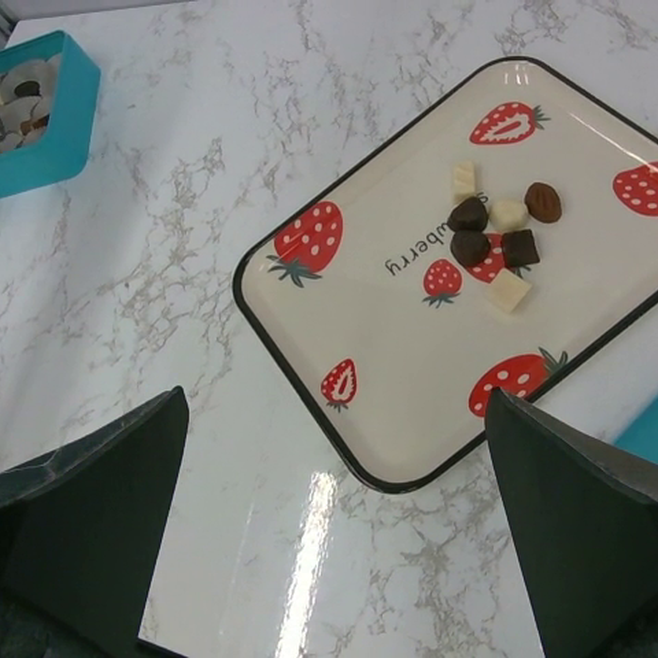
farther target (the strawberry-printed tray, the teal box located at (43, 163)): the teal box
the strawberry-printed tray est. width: 13.9in
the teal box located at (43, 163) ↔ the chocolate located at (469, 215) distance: 19.4in
